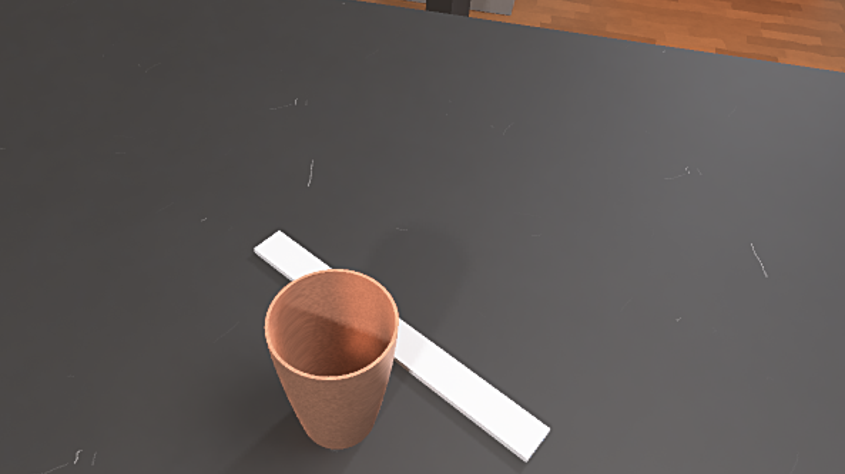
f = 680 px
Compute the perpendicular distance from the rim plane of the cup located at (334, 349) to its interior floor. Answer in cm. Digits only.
7.0
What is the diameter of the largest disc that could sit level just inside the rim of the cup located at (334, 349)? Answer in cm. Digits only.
5.0
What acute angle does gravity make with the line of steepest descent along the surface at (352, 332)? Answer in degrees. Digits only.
7
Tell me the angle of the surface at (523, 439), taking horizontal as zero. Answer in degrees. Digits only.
0
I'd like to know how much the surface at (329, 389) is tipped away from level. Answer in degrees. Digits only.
87
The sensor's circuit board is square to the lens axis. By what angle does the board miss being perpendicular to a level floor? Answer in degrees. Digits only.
48
